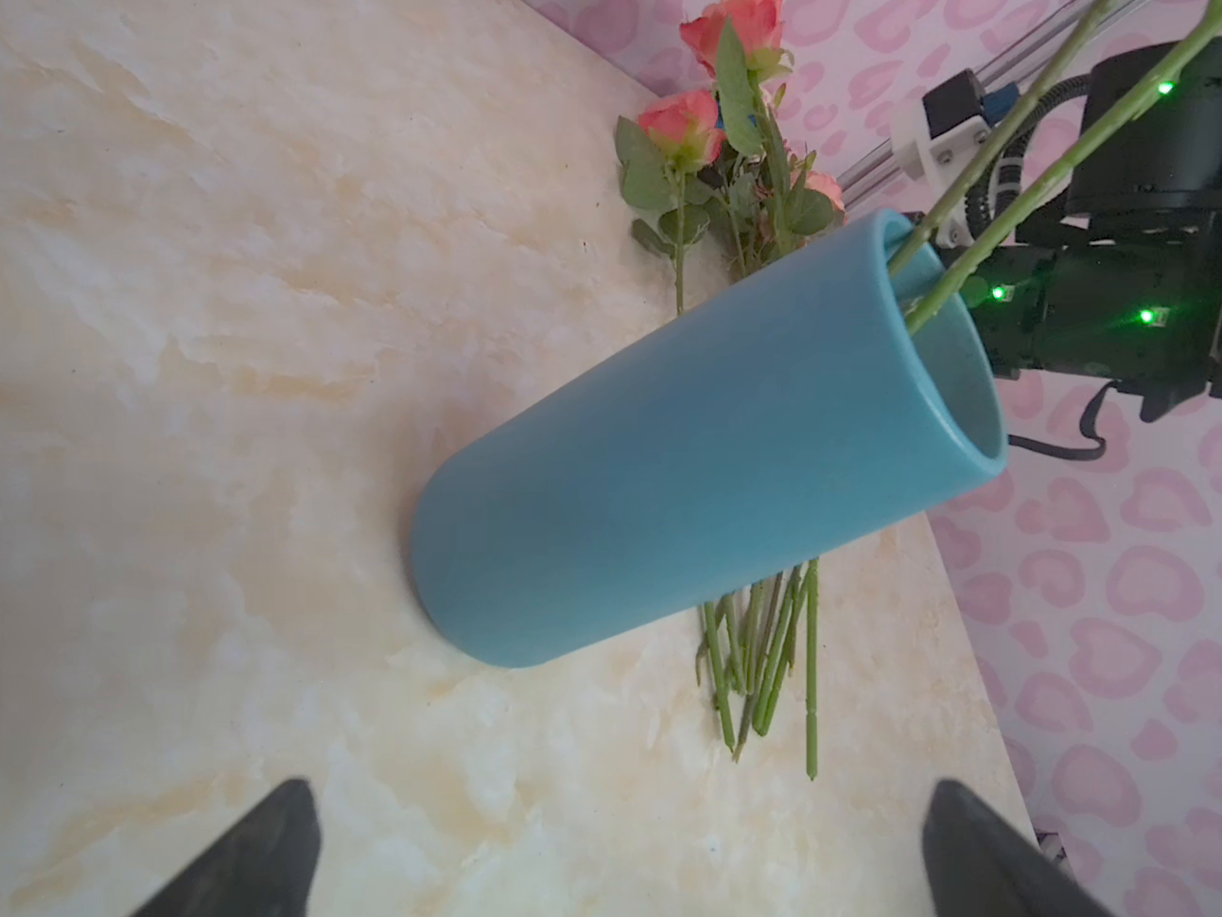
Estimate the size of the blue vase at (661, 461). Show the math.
Real span ≈ 22.0 cm
Endpoints: (412, 567), (973, 329)
Span in pixels = √((973 − 412)² + (567 − 329)²) = 609 px
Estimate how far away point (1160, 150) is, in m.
0.26
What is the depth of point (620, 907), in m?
0.29
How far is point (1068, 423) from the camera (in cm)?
67.2
